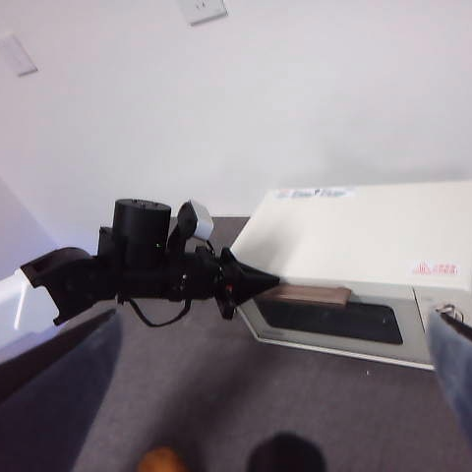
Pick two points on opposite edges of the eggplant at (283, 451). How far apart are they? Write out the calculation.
Real size ≈ 10.3 cm
Opposite edges: (251, 451), (321, 451)
Size in pixels = 321 − 251 = 70 px
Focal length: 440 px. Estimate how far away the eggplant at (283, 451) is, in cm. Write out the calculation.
Depth = focal length × real size / size in pixels = 440 × 10.3 / 70 = 64.7 cm
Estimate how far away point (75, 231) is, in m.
1.55
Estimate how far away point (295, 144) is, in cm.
93.0
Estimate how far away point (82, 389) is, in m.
0.10
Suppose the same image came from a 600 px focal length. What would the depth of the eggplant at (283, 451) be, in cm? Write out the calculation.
Depth = focal length × real size / size in pixels = 600 × 10.3 / 70 = 88.3 cm
